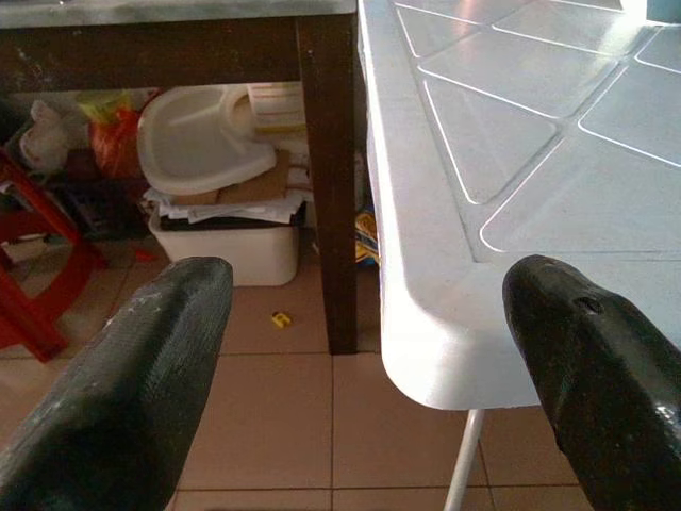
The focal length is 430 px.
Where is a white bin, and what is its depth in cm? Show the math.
Pixel: (261, 256)
Edges: (163, 246), (297, 259)
Apparent size = sqrt((297 - 163)**2 + (259 - 246)**2) = 135 px
True size ~ 30.3 cm
Depth = focal length * true size / apparent size = 430 * 30.3 / 135 = 96.5 cm
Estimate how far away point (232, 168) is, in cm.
93.4
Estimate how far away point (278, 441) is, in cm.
82.3
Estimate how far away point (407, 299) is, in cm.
13.5
